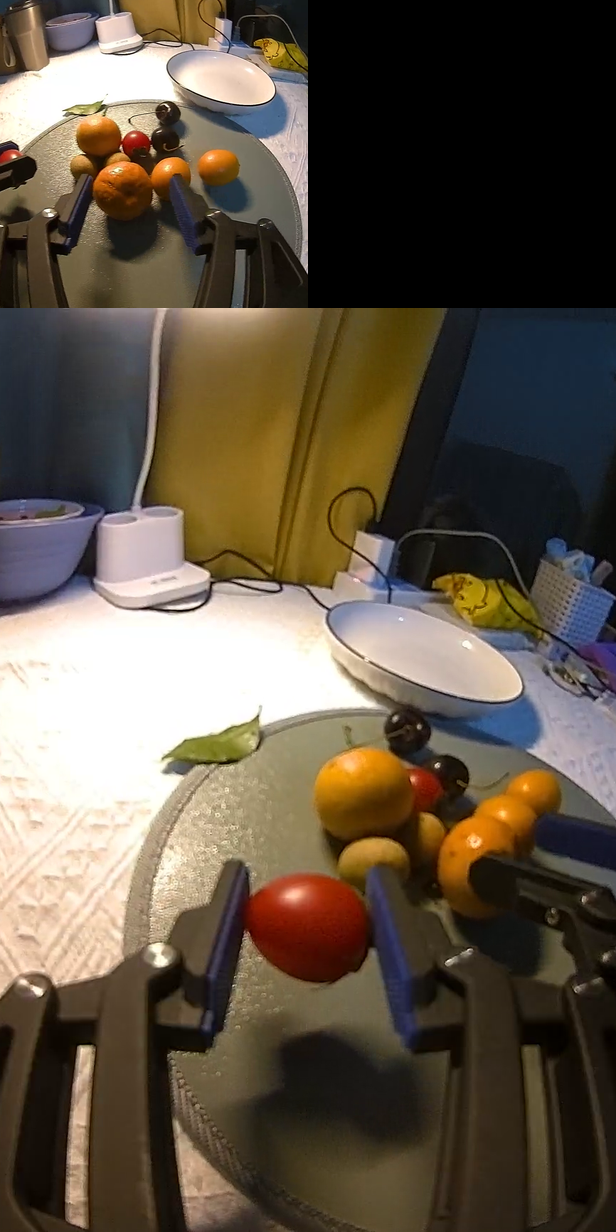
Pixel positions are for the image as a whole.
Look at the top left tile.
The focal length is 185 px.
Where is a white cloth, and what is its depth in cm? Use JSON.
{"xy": [19, 101], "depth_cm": 28.2}
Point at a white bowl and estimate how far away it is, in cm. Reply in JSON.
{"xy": [221, 81], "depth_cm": 26.9}
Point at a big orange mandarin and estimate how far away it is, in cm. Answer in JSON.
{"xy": [122, 190], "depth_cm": 11.8}
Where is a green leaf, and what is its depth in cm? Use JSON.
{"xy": [83, 109], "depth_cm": 24.5}
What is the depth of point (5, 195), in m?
0.15
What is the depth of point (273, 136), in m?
0.18
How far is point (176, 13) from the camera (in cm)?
37.4
